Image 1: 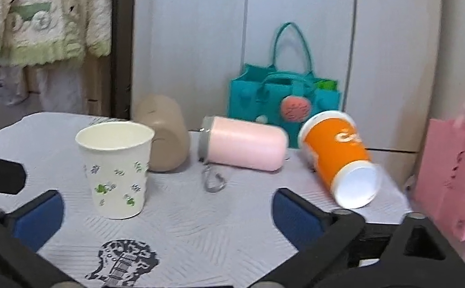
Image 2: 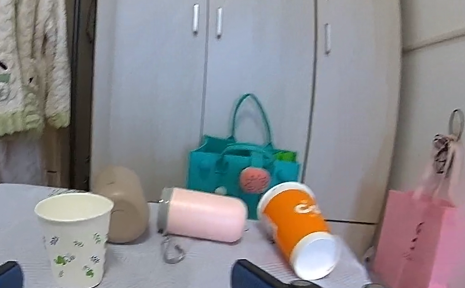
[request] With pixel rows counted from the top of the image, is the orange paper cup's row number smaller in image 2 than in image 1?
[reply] no
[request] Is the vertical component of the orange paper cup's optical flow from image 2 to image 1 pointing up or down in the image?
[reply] up
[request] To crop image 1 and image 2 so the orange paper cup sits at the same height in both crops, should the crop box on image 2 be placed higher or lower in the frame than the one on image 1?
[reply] lower
